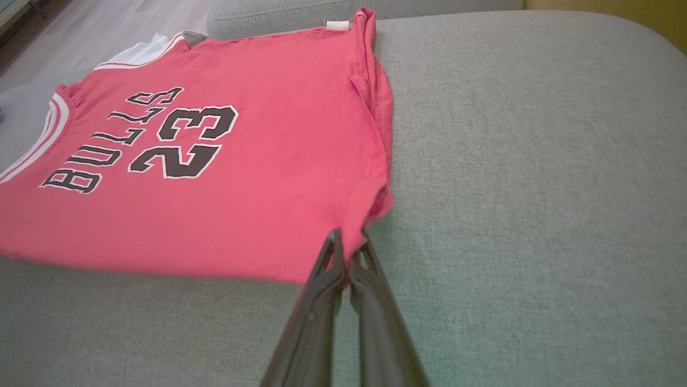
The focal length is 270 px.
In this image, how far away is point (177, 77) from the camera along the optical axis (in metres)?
0.296

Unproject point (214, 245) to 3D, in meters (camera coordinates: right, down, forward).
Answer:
(-0.087, 0.020, 0.178)

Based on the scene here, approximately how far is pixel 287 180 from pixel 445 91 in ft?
0.516

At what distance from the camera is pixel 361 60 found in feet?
0.801

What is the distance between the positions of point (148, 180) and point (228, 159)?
0.068 meters

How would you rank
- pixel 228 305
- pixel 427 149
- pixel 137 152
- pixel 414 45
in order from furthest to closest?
pixel 414 45 > pixel 137 152 > pixel 427 149 > pixel 228 305

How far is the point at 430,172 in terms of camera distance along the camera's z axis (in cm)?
19.5

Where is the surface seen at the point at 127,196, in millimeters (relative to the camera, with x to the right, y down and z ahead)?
(-173, -15, 207)

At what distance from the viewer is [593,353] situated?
0.139m

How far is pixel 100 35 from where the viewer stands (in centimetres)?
128.5

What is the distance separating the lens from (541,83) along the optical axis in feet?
0.729

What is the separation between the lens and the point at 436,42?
0.879 feet

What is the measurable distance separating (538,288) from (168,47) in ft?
1.557

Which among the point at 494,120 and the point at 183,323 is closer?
the point at 183,323

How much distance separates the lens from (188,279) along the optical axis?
188 mm

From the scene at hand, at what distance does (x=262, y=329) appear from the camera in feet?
0.556

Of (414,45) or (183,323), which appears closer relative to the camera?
(183,323)

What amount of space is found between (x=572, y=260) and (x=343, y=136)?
177mm

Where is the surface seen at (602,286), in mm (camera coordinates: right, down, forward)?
(153, 42, 151)

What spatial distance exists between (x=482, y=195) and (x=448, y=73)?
128mm

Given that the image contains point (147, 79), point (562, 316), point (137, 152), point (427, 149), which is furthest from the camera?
point (147, 79)

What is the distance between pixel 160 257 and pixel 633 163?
0.339 metres

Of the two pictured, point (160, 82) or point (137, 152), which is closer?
point (137, 152)
